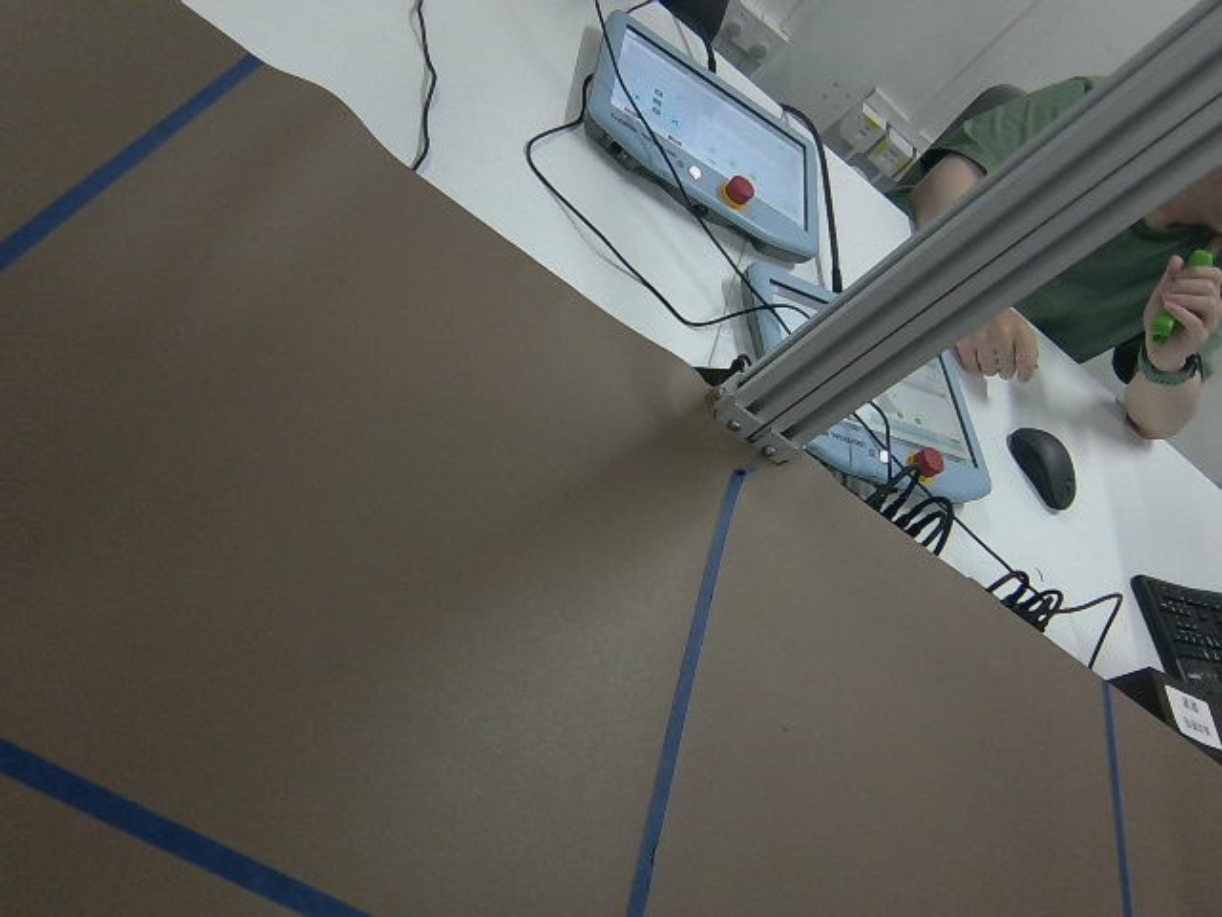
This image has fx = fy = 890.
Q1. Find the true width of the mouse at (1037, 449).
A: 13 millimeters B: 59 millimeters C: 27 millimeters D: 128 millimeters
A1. B: 59 millimeters

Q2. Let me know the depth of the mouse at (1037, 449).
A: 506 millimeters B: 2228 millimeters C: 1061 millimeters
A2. C: 1061 millimeters

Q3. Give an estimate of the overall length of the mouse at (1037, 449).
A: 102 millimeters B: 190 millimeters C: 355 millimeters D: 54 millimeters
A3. A: 102 millimeters

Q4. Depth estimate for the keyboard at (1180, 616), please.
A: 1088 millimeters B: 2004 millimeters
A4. A: 1088 millimeters

